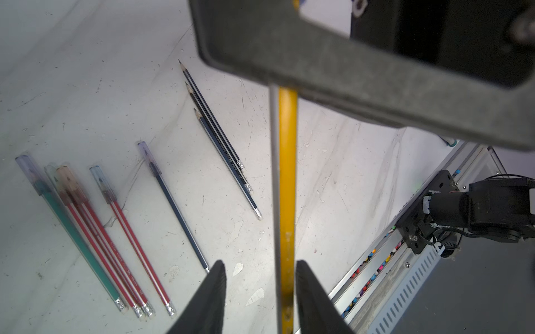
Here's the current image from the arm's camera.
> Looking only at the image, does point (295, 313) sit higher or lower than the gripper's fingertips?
Lower
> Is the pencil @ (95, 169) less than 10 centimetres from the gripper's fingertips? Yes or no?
No
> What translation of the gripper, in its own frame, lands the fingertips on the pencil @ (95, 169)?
20.7 centimetres left, 2.3 centimetres down, 14.3 centimetres forward
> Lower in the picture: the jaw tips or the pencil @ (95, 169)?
The jaw tips
